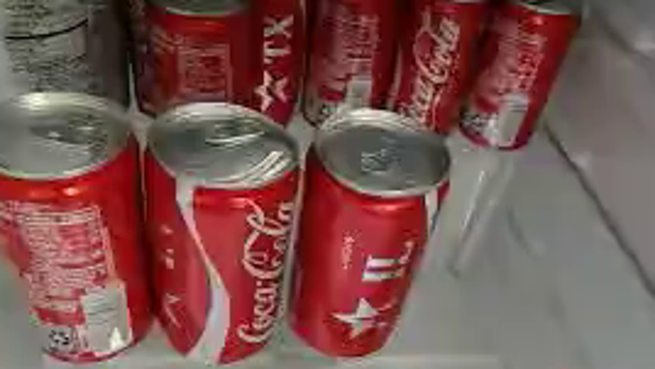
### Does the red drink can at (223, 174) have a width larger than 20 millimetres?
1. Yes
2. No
1.

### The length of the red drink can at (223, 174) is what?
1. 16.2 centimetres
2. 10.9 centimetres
2.

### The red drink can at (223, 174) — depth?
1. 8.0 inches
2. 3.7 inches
1.

